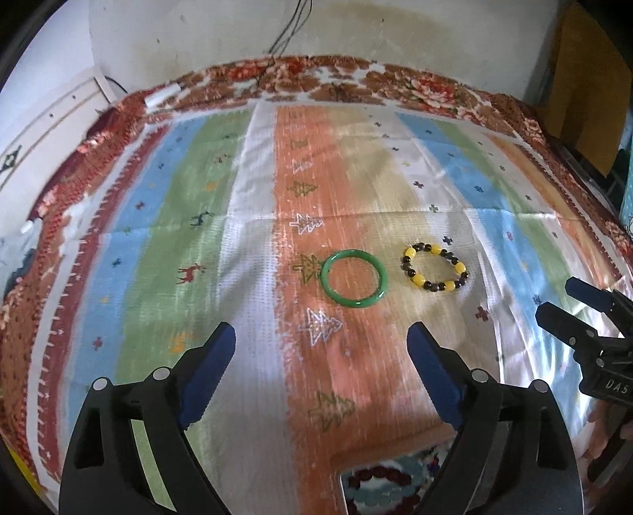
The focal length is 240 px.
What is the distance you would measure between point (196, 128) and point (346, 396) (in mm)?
600

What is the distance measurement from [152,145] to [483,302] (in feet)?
2.302

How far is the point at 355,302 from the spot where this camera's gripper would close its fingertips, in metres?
0.121

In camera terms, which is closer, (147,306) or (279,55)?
(147,306)

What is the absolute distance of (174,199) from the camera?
319 millimetres

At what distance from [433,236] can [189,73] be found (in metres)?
1.027

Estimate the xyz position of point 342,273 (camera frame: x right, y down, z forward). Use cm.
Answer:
(2.3, 1.3, 26.6)

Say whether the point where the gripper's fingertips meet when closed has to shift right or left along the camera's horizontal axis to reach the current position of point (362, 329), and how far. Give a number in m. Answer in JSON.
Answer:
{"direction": "right", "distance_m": 0.042}

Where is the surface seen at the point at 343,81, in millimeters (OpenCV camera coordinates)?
(75, -591, 640)

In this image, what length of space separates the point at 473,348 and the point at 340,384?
0.497ft

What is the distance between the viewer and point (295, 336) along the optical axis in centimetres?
22.1

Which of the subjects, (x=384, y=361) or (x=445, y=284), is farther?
(x=445, y=284)

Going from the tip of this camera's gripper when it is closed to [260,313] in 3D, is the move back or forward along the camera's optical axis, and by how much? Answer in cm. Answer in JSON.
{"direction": "forward", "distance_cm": 10.0}

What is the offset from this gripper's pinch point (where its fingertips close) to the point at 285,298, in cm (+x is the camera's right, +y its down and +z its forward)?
(-3.6, 0.3, 11.3)

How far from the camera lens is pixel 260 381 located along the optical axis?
0.628 feet

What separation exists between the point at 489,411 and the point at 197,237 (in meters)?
0.318

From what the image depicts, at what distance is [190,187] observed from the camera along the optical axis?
1.101ft

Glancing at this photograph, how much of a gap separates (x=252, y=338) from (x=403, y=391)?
15.0 centimetres

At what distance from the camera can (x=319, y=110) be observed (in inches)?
20.33

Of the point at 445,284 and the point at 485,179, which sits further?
the point at 485,179

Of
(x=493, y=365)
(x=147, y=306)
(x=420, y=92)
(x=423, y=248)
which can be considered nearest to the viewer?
(x=493, y=365)

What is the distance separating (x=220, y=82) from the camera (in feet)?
2.031

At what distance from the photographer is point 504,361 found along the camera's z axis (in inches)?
7.82

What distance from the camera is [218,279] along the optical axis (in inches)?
9.74

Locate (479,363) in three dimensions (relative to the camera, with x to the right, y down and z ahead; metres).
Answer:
(0.170, 0.109, 0.203)

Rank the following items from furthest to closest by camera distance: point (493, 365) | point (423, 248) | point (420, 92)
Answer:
point (420, 92) → point (423, 248) → point (493, 365)

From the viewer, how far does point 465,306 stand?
24.6cm
